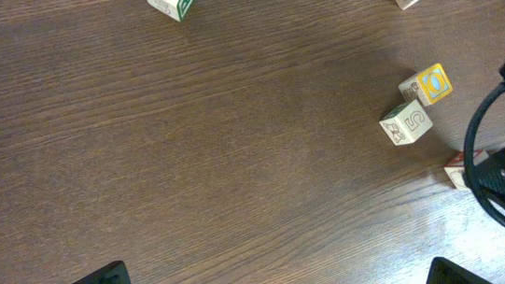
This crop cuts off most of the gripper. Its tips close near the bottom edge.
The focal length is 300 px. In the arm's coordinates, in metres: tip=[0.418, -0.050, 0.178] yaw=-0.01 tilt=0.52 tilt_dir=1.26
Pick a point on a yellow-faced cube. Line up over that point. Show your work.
Yellow-faced cube: pixel (427, 87)
Going straight down, the gripper lands at: (245, 212)
Gap right in the picture ≈ 0.170 m
Gap up in the picture ≈ 0.120 m
Picture right, in the arm's axes = (cos(yaw), sin(yaw)) = (cos(-0.01), sin(-0.01)) = (1.000, -0.010)
Picture up, in the arm's axes = (-sin(yaw), cos(yaw)) = (0.010, 1.000)
Move = gap right × picture right + gap up × picture up = 0.170 × (1.000, -0.010) + 0.120 × (0.010, 1.000) = (0.171, 0.118) m
New position = tip + move = (0.418, -0.050) + (0.171, 0.118) = (0.589, 0.068) m
Distance to move = √(0.171² + 0.118²) = 0.208 m
Already lined up (within 0.02 m)? 0.208 ≥ 0.02, so no
